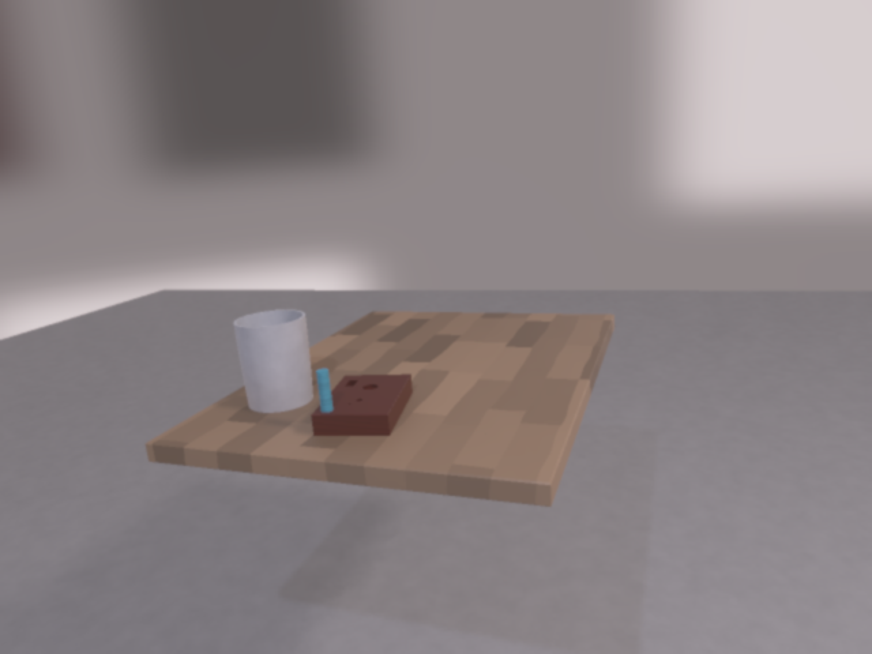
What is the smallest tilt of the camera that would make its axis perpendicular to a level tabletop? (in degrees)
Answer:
75
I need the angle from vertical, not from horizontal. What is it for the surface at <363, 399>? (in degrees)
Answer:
90
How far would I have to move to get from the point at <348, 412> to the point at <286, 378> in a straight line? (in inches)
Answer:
5.7
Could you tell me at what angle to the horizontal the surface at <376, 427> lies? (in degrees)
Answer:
90
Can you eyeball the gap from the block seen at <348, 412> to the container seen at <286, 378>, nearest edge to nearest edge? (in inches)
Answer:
1.9
